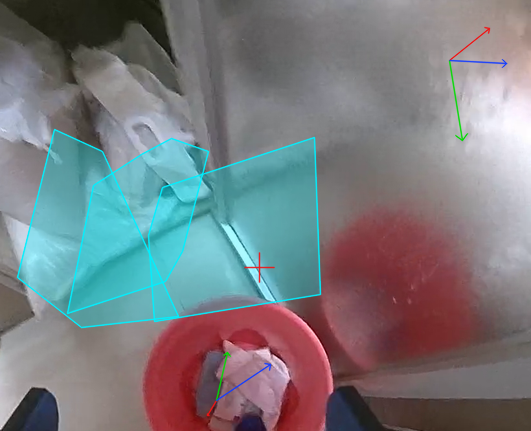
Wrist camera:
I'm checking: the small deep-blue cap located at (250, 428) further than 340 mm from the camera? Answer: yep
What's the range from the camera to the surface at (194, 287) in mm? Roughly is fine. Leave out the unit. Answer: 710
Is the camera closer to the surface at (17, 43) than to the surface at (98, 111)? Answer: yep
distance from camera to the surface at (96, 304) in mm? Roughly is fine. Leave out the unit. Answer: 686
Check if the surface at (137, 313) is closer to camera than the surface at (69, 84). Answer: nope
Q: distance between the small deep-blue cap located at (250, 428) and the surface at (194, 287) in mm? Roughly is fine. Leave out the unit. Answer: 275
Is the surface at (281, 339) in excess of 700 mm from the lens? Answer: nope
